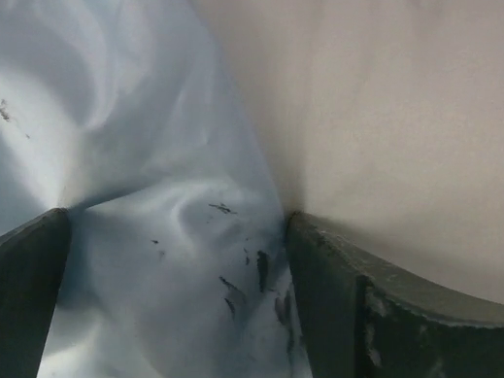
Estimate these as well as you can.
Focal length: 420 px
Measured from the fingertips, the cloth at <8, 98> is 7.4 centimeters away.
